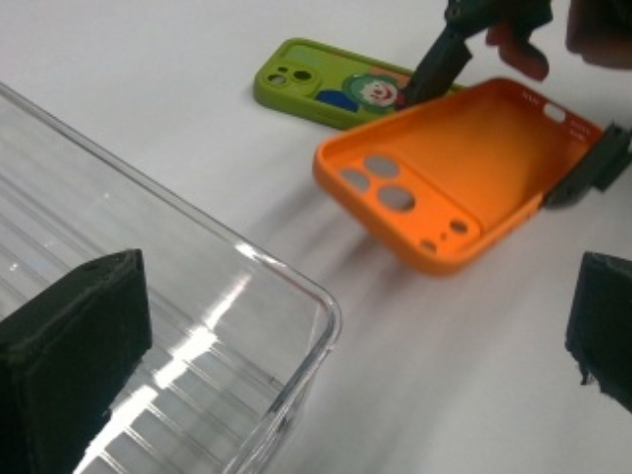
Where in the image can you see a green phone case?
[326, 83]

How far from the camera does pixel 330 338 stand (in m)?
0.11

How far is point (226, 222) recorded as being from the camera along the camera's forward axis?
21.6 centimetres

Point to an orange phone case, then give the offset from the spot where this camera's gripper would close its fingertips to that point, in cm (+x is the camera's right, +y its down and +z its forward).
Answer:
[455, 166], offset (5.2, -3.8, 8.2)

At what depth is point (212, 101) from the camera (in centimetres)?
27.4

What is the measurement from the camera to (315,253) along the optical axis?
209 millimetres

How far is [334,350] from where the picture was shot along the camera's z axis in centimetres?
17.9

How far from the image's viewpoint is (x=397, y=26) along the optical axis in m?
0.37

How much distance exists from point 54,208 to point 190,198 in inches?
2.53

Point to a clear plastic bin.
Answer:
[50, 198]

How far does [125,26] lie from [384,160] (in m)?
0.25

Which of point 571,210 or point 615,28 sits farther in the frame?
point 571,210

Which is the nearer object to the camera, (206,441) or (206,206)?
(206,441)

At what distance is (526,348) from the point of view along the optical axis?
0.19 metres

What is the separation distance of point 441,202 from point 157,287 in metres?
0.13

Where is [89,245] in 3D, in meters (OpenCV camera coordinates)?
(-0.104, 0.004, 0.196)

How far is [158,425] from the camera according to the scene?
0.502 feet

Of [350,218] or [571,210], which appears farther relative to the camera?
[571,210]

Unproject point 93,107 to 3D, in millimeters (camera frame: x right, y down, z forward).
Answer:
(-134, -78, 256)

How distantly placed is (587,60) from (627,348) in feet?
0.70
